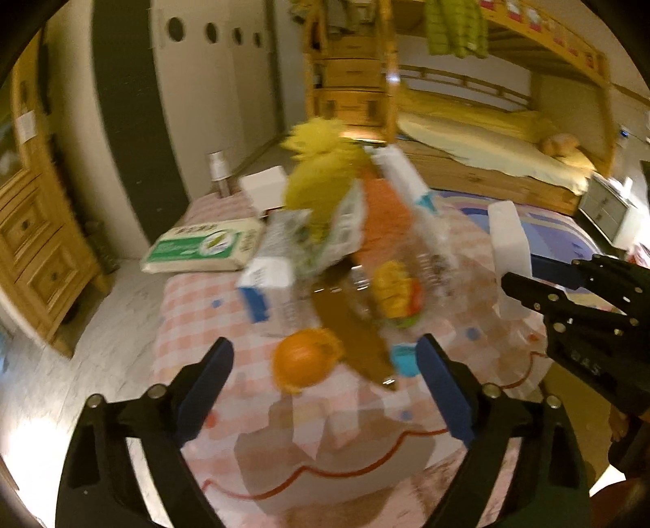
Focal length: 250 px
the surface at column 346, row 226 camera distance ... 0.21 m
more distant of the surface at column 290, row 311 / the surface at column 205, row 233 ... the surface at column 205, row 233
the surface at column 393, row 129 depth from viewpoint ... 1.15 m
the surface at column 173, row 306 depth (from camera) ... 0.25 m
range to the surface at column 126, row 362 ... 0.63 m
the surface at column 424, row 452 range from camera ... 0.13 m
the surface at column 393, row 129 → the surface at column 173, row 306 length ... 1.33 m
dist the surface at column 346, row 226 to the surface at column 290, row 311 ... 0.09 m
